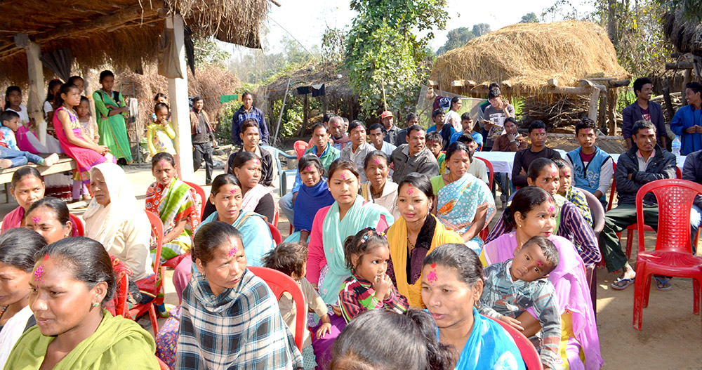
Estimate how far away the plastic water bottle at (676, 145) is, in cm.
677.0
